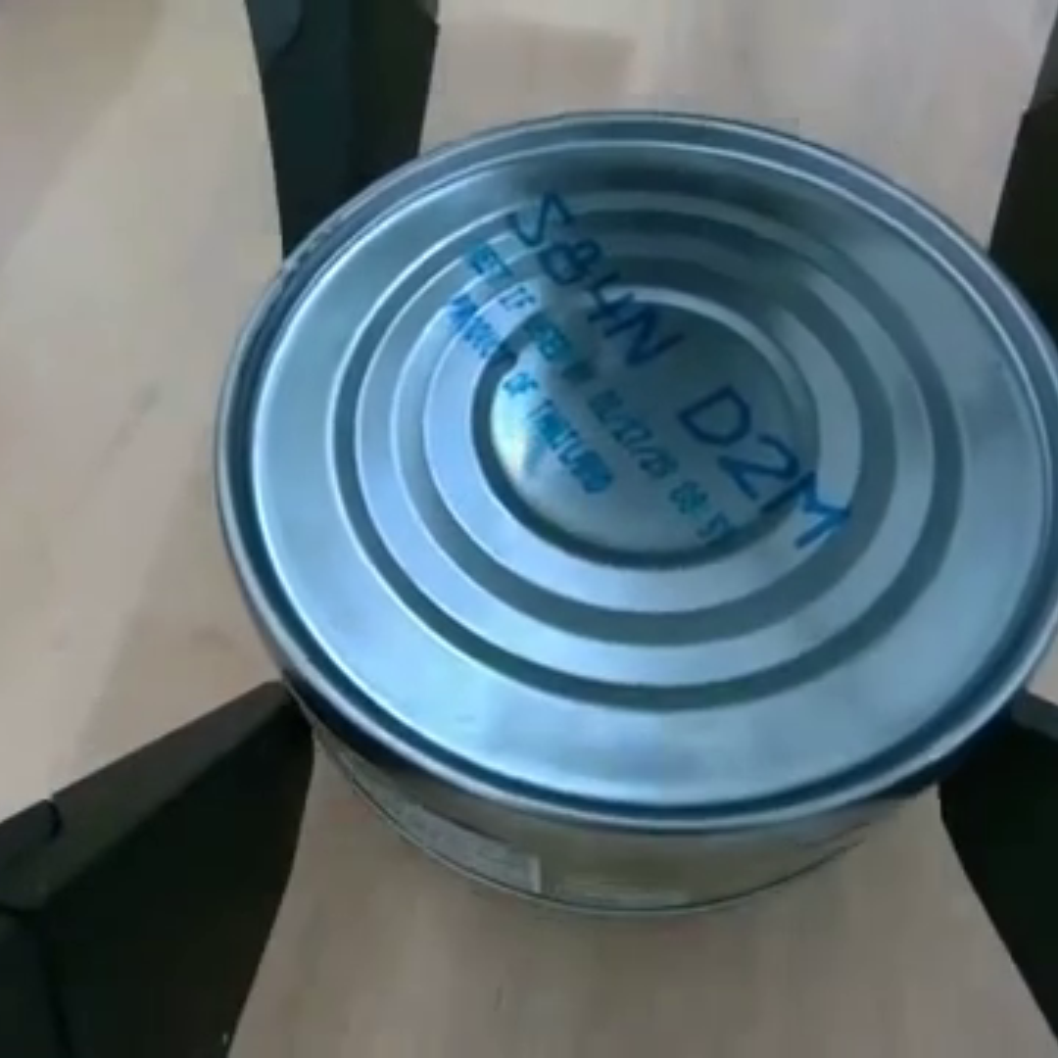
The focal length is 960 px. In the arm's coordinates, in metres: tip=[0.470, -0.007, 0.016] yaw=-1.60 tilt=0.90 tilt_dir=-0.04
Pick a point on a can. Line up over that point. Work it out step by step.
Can: pixel (650, 504)
Where the gripper would land: (613, 705)
Gap right in the image ≈ 0.000 m
Gap up in the image ≈ 0.006 m
Image right, in the arm's axes = (cos(yaw), sin(yaw)) = (cos(-1.60), sin(-1.60)) = (-0.029, -1.000)
Image up, in the arm's axes = (-sin(yaw), cos(yaw)) = (1.000, -0.029)
Move = gap right × image right + gap up × image up = 0.000 × (-0.029, -1.000) + 0.006 × (1.000, -0.029) = (0.006, 0.000) m
Target = tip + move = (0.470, -0.007) + (0.006, 0.000) = (0.476, -0.007) m
Distance to move = √(0.006² + 0.000²) = 0.006 m
Lined up before the move (within 0.02 m)? 0.006 < 0.02, so yes
